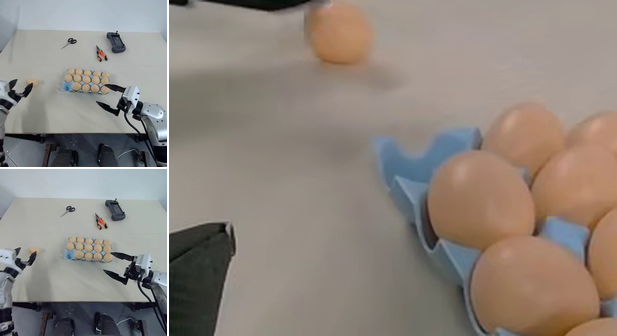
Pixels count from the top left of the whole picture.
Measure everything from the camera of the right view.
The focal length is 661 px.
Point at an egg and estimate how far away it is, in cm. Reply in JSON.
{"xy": [341, 30], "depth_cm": 42.5}
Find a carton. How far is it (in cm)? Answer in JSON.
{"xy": [399, 165], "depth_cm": 30.2}
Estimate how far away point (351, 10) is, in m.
0.428
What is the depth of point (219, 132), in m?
0.347
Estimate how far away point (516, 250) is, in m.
0.224
